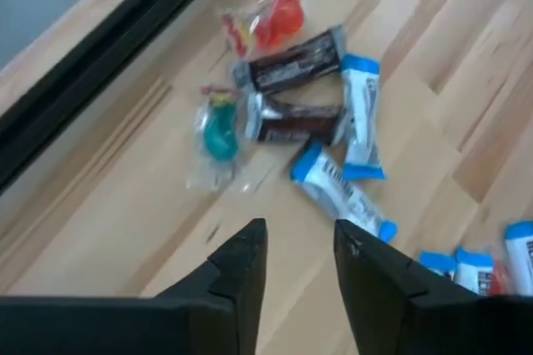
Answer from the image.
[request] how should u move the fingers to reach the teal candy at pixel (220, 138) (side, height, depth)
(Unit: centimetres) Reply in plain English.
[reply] 4.5 centimeters left, 1.2 centimeters up and 10.1 centimeters forward in the hand's frame.
